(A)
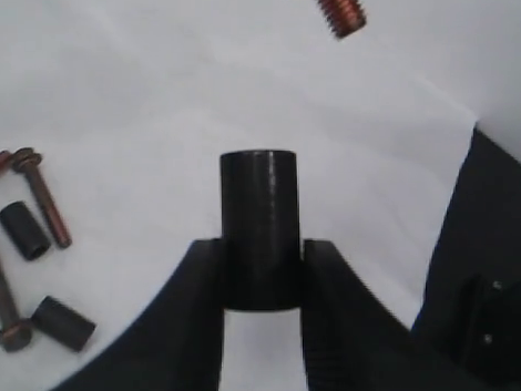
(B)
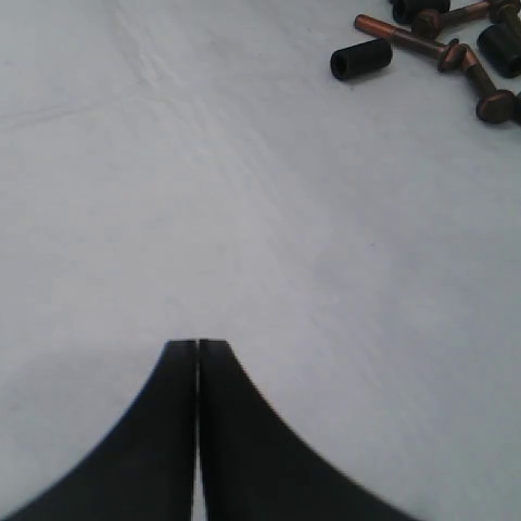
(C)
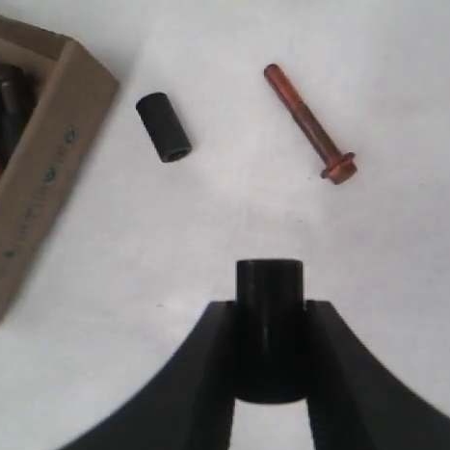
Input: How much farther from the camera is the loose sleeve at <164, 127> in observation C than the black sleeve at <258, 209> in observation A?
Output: 14.3 cm.
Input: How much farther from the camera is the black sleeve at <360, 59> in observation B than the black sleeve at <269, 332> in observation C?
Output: 22.2 cm.
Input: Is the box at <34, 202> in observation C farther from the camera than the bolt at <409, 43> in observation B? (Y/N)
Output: N.
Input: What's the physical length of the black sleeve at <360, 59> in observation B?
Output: 3.9 cm.
